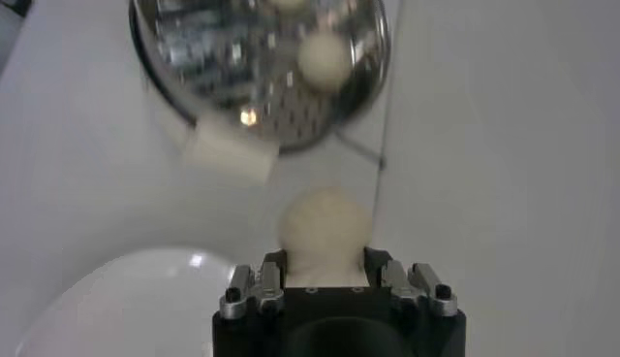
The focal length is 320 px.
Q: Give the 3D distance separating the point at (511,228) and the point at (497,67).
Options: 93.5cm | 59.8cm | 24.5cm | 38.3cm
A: 24.5cm
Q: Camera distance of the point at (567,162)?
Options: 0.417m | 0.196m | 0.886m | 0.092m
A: 0.417m
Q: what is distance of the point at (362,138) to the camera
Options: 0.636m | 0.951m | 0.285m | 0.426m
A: 0.636m
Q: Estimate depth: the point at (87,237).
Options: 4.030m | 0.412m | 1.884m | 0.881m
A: 0.412m
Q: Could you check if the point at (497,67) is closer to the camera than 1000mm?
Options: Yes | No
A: Yes
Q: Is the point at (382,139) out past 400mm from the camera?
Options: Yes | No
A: Yes
